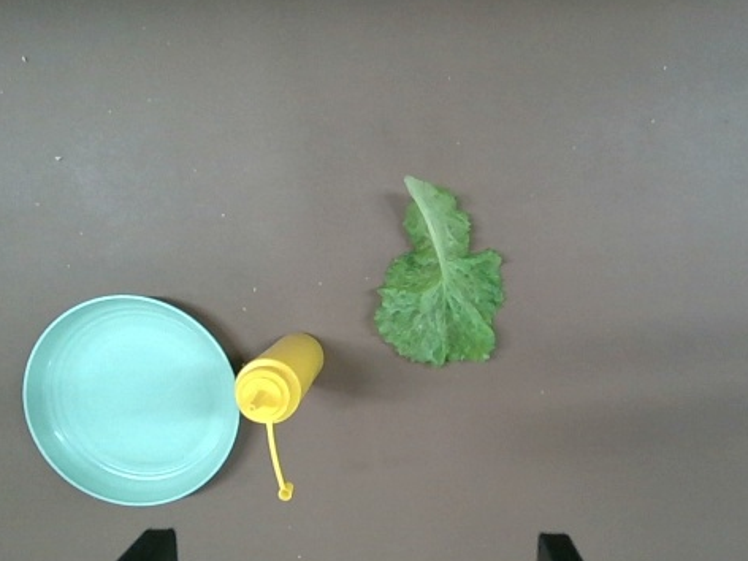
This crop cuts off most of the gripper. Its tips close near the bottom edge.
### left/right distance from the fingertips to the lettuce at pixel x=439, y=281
Best guess: 4.7 cm right.

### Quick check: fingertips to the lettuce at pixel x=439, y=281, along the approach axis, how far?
The lettuce at pixel x=439, y=281 is 38.9 cm ahead.

